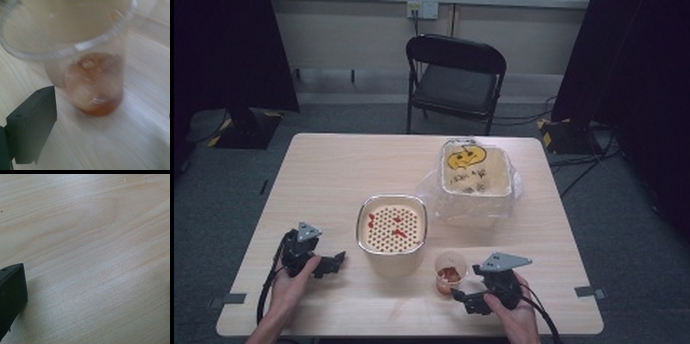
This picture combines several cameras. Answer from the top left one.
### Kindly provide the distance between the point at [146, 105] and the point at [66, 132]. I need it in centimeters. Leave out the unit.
7.8

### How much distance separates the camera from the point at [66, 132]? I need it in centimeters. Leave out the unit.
14.5

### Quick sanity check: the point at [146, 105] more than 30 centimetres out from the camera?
No.

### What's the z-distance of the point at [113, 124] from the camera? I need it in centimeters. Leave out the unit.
13.7

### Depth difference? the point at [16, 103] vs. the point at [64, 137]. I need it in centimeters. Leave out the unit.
3.4

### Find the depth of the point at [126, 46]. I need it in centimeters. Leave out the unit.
18.1

